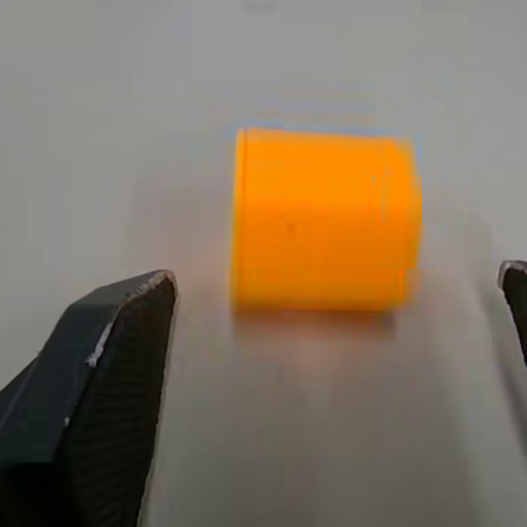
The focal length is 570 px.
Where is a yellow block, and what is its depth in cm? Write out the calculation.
Position in the image: (325, 219)
Edge pixels: (234, 219), (421, 225)
Span in pixels = √((421 − 234)² + (225 − 219)²) = 187 px
Actual span ≈ 3.2 cm
Depth = focal length × actual span ÷ span in pixels = 570 × 3.2 ÷ 187 = 9.8 cm
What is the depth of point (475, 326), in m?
0.109
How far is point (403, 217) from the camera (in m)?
0.097
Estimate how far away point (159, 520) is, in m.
0.082
